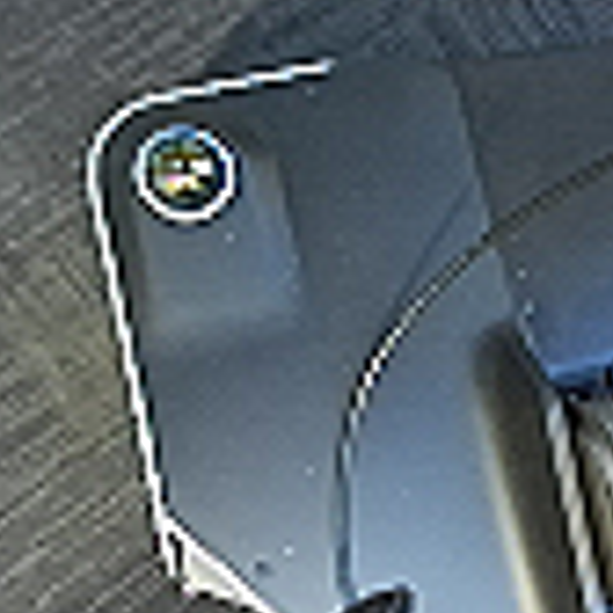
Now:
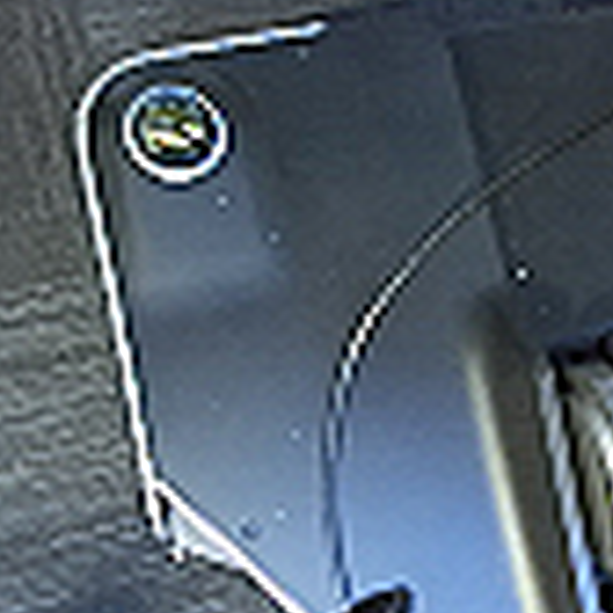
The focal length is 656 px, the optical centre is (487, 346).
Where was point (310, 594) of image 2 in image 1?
out of view
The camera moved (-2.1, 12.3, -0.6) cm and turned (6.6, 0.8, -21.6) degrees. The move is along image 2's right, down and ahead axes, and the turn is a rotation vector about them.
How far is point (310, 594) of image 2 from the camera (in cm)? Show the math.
In image 1: out of view, so can't triangulate
Depth by eye ≈ 38.0 cm
